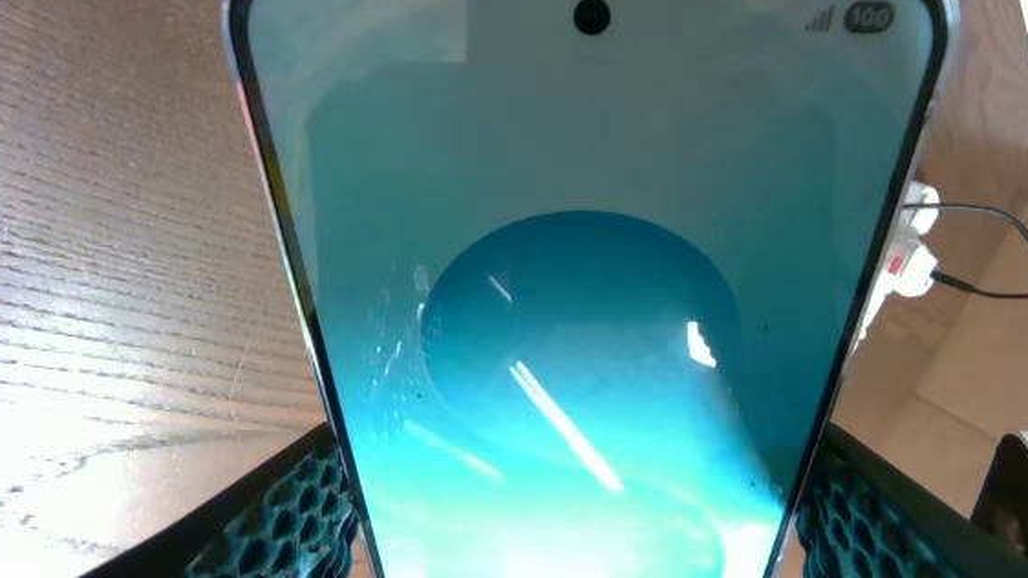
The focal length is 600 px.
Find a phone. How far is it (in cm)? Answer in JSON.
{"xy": [588, 132], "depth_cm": 6.1}
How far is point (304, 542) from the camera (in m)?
0.083
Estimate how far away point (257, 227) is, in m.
0.237
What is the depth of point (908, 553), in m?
0.065
